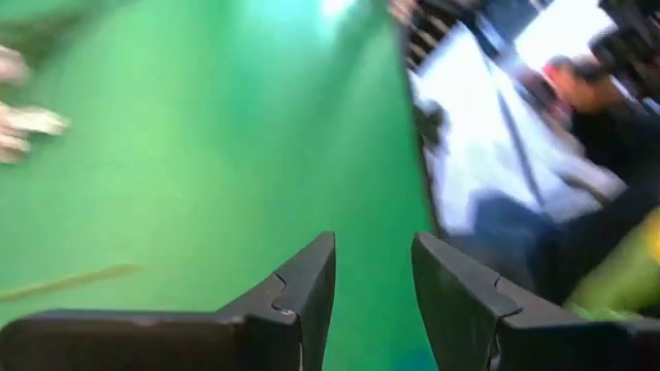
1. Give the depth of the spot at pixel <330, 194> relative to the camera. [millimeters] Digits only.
450
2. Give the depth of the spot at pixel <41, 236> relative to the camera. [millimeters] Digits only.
293
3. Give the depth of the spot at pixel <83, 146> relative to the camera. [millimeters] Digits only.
341
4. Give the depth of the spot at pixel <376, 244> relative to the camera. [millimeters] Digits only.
446
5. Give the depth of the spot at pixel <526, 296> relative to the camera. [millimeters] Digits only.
65
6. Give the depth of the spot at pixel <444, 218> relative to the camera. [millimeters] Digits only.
519
